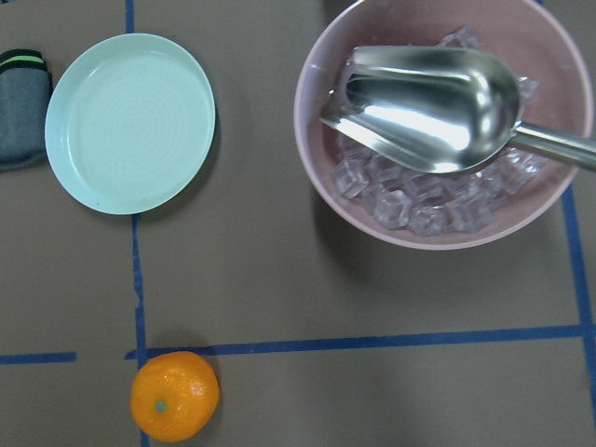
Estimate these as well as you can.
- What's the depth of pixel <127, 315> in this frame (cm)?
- 43.2 centimetres
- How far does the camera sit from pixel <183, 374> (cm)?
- 36.9 centimetres
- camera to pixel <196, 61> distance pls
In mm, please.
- 426 millimetres
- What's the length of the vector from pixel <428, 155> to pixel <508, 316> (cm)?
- 16.7 centimetres
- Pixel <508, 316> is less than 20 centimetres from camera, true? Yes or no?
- no
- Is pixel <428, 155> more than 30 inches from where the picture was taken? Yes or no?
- no
